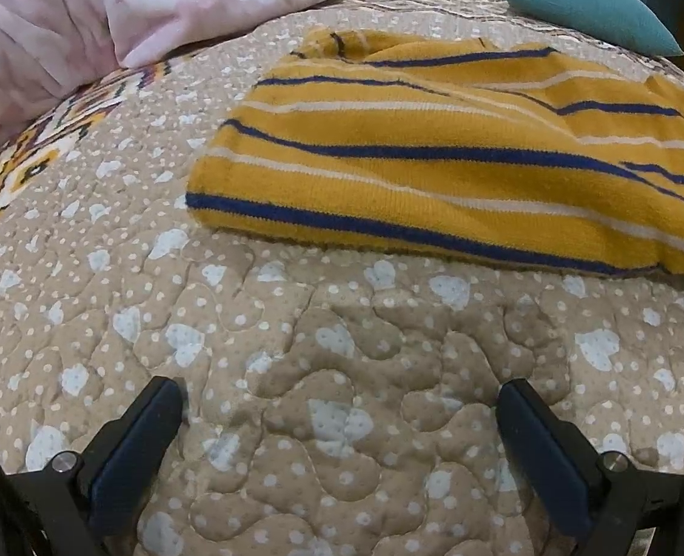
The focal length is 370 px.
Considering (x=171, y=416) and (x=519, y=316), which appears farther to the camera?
(x=519, y=316)

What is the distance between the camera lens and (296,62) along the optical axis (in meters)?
0.177

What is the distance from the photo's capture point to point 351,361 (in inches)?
4.27

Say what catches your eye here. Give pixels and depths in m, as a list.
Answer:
- teal knitted cushion (589,10): 0.461 m

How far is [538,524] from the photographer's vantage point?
7.3 cm

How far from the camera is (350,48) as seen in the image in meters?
0.220

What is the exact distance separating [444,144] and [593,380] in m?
0.098

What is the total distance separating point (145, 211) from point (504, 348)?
0.162 meters

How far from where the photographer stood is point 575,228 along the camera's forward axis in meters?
0.114

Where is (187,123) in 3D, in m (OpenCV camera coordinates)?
(-0.100, -0.099, 0.211)

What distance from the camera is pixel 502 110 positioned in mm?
147

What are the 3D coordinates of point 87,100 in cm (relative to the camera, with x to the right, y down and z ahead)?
(-27.9, -19.4, 30.3)

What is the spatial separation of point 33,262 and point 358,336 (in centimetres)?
15.9

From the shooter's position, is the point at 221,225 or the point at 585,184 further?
the point at 221,225

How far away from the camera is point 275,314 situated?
0.119 m

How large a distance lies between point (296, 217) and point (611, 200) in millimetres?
112

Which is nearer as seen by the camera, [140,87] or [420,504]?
[420,504]

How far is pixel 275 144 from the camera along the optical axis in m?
0.145
